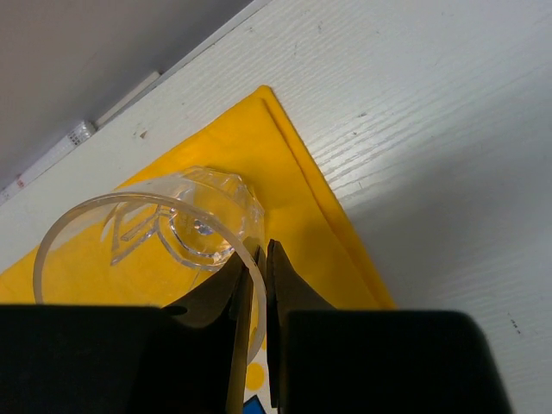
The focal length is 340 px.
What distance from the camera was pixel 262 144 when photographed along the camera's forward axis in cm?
19.6

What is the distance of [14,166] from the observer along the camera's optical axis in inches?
10.50

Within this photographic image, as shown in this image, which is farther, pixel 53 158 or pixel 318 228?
pixel 53 158

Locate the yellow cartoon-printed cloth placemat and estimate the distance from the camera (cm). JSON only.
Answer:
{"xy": [293, 206], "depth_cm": 19.3}

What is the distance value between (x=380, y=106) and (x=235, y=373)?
149mm

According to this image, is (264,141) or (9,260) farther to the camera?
(9,260)

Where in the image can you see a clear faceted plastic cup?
[146, 233]

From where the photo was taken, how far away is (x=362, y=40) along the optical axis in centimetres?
17.5

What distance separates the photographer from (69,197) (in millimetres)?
254

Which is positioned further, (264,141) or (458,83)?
(264,141)

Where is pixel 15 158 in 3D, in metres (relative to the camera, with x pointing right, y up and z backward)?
(-0.199, 0.041, -0.256)

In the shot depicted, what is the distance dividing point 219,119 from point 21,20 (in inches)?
4.06

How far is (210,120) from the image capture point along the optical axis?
0.208 metres

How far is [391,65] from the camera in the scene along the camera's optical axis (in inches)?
6.74

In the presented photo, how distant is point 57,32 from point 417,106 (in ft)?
0.614

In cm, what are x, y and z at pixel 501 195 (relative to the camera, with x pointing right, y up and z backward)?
(10.9, 0.8, -16.1)

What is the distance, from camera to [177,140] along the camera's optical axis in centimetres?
21.7

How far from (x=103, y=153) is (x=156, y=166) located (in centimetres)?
4.8

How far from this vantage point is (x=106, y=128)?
0.237 metres
